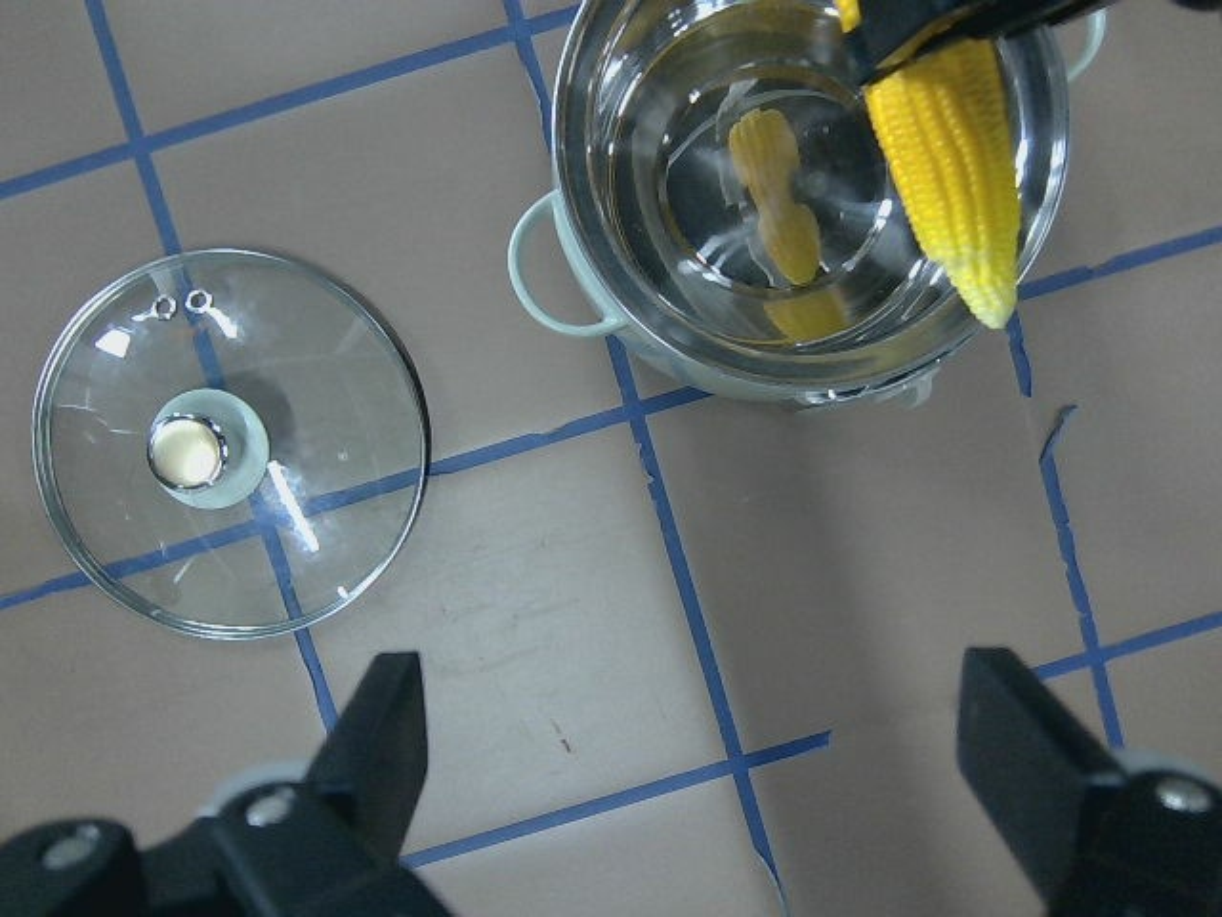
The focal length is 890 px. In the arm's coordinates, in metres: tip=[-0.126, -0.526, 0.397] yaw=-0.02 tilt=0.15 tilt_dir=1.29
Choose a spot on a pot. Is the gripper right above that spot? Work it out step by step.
Pot: at (652, 211)
Where the gripper would land: (636, 476)
Gap right in the picture ≈ 0.009 m
Gap up in the picture ≈ 0.153 m
Picture right, in the arm's axes = (cos(yaw), sin(yaw)) = (cos(-0.02), sin(-0.02)) = (1.000, -0.020)
Picture up, in the arm's axes = (-sin(yaw), cos(yaw)) = (0.020, 1.000)
Move = gap right × picture right + gap up × picture up = 0.009 × (1.000, -0.020) + 0.153 × (0.020, 1.000) = (0.012, 0.153) m
Target = tip + move = (-0.126, -0.526) + (0.012, 0.153) = (-0.114, -0.373) m
Length of the move = √(0.012² + 0.153²) = 0.153 m
Lined up (within 0.02 m)? 0.153 ≥ 0.02, so no
